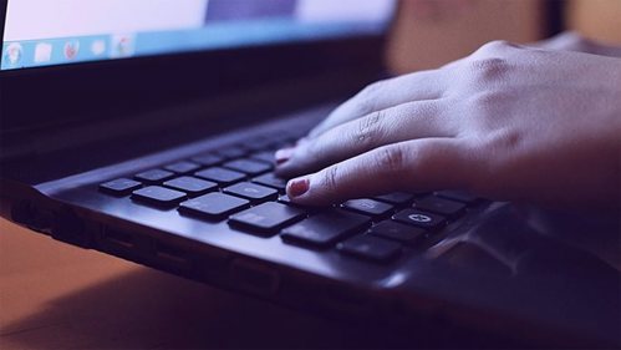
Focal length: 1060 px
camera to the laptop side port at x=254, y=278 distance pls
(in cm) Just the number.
31.3
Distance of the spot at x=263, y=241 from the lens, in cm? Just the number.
32.3
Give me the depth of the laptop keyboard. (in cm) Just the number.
35.0
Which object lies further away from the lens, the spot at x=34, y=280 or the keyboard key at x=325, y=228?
spot at x=34, y=280
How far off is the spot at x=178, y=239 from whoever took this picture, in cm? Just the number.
32.3
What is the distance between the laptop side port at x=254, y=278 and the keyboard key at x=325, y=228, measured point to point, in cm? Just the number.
3.1
